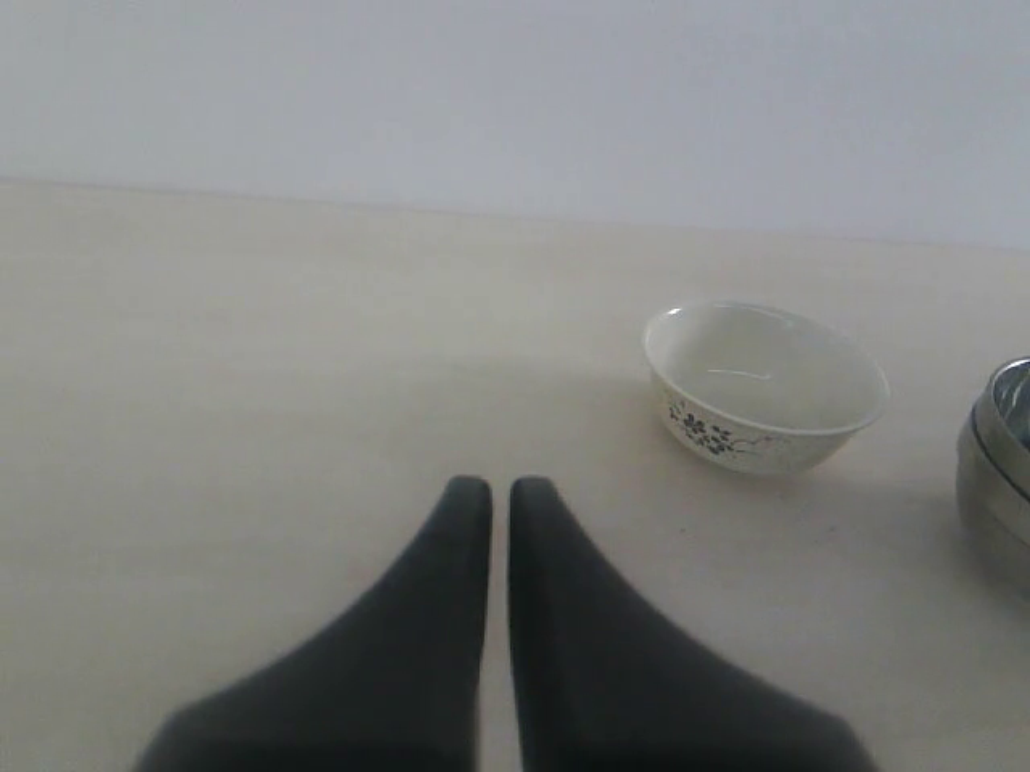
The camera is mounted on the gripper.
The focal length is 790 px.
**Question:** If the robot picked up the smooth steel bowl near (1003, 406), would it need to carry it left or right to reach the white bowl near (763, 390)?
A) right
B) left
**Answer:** B

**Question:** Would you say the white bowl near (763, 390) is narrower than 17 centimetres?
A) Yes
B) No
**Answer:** A

